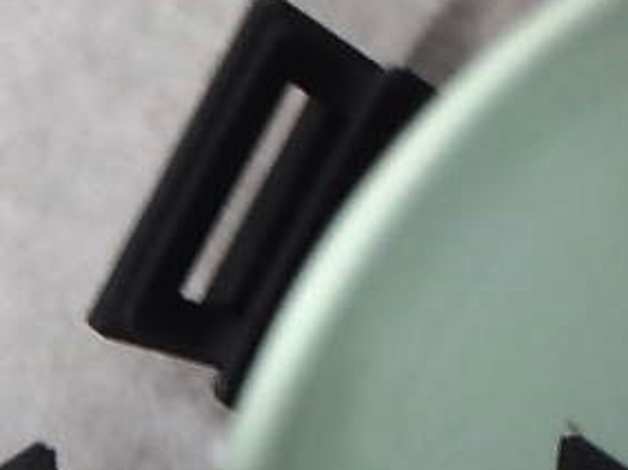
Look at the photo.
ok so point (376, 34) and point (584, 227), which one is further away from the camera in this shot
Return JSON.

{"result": "point (376, 34)"}

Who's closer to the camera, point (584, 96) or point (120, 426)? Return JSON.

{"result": "point (584, 96)"}

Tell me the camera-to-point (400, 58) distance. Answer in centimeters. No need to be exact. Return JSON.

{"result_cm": 36}

